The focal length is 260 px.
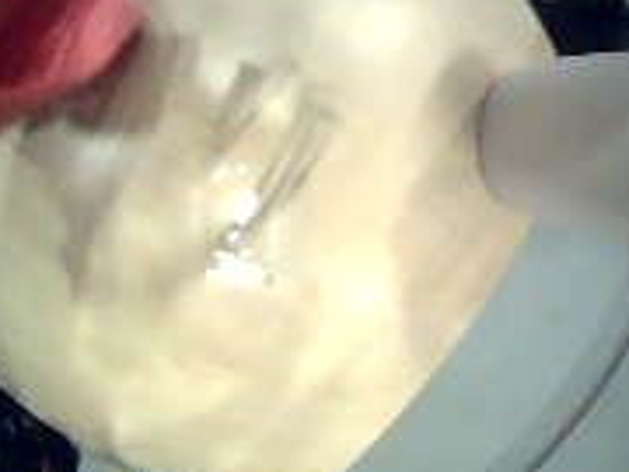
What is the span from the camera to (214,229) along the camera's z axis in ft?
0.62

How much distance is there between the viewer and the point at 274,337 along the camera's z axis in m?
0.23

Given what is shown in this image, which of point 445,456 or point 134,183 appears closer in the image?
point 134,183

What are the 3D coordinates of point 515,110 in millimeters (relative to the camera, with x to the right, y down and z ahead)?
(164, -107, 163)

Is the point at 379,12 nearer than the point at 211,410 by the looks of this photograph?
Yes

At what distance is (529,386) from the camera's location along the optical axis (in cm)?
46.0

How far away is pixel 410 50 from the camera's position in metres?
0.17

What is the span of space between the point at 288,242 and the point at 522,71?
266 mm

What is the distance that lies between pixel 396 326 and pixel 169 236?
22.5 cm

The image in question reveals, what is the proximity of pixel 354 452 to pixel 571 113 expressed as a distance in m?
0.48

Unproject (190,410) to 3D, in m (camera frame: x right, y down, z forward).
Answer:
(-0.135, 0.176, 0.234)

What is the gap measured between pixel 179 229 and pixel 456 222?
24.3 centimetres

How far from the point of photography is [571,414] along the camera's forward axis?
340mm

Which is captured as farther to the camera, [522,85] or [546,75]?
[522,85]

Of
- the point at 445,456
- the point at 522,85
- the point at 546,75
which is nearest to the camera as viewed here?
the point at 546,75

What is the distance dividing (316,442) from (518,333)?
1.957ft

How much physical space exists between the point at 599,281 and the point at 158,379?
85.9cm

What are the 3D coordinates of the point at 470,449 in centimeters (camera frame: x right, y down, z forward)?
(38.3, 59.6, 50.7)

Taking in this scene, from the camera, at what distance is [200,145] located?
16.9 cm

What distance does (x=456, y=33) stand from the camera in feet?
0.57

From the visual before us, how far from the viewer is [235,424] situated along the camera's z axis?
253 millimetres

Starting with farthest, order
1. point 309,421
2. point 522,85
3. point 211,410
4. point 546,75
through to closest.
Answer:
point 309,421, point 211,410, point 522,85, point 546,75

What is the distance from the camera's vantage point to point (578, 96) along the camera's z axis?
108mm
